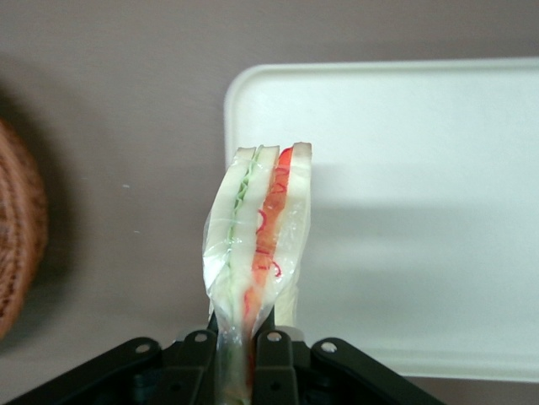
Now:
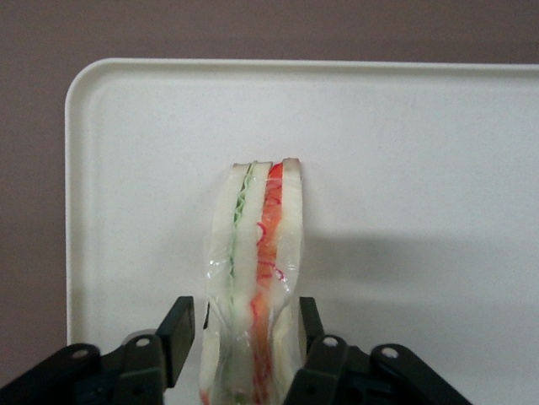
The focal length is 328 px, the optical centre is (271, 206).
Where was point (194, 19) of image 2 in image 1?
[327, 28]
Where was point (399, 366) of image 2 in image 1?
on the gripper
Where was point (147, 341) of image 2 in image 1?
on the gripper
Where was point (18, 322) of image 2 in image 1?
[184, 280]
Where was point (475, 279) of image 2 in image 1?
out of view
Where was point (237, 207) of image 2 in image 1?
moved
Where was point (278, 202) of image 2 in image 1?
moved
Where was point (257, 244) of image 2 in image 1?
moved
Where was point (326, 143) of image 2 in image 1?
[439, 130]
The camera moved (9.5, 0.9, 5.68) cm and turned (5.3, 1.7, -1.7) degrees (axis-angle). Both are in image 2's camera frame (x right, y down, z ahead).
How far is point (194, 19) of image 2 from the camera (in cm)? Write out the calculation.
Same point in image 1: (327, 28)
Lens distortion: small
Corrected for the turn = (327, 28) rotated by (-5.3, -1.7, 1.7) degrees = (319, 68)
Disparity in x = 319 − 194 = 125 px
Pixels from centre = 319 − 271 = 48 px
Depth = (focal length × move right − pixels from centre × move ahead) ÷ disparity = (328 × 9.5 − 48 × 5.68) ÷ 125 = (3116 − 272.64) ÷ 125 = 2843.36 ÷ 125 = 22.7 cm
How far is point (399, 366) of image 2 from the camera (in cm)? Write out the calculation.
Same point in image 1: it moves with the camera, so can't triangulate
Depth ≈ 10.0 cm
